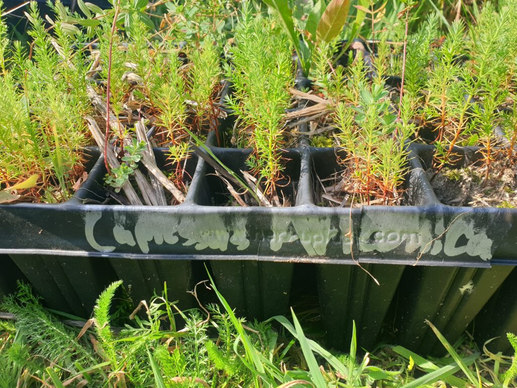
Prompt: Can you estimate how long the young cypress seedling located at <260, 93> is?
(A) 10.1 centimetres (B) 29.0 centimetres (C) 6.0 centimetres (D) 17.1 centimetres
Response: A

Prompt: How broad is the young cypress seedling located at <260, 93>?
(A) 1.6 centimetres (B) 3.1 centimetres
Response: B

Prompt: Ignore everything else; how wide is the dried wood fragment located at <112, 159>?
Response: 0.5 centimetres.

